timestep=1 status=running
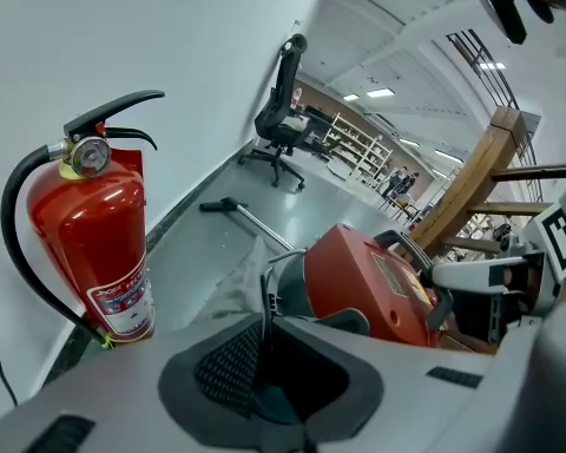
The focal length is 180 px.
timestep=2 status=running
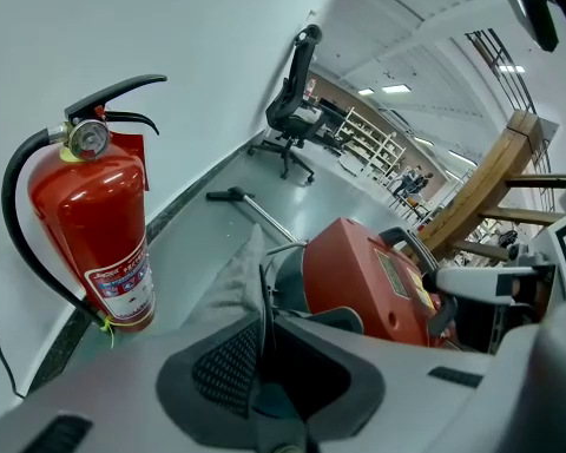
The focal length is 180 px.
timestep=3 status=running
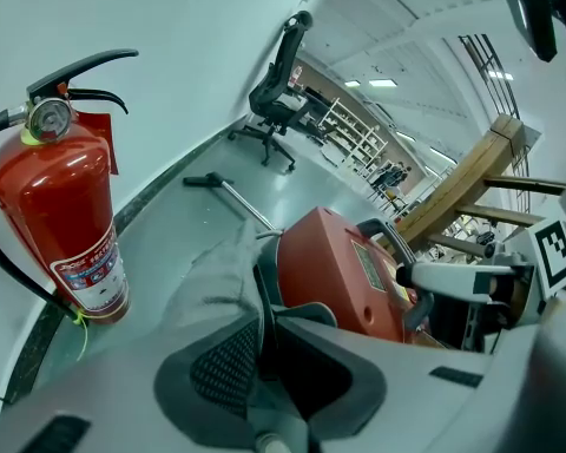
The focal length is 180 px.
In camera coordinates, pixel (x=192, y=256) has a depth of 20.3 inches.
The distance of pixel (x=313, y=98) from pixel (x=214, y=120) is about 27.2 inches.
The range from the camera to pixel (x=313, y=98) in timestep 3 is 42.6 inches.
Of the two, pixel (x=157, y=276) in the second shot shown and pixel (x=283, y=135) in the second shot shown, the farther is pixel (x=283, y=135) in the second shot shown.
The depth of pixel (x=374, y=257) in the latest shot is 8.6 inches.
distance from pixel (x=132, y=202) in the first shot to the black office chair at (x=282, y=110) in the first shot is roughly 51.9 inches
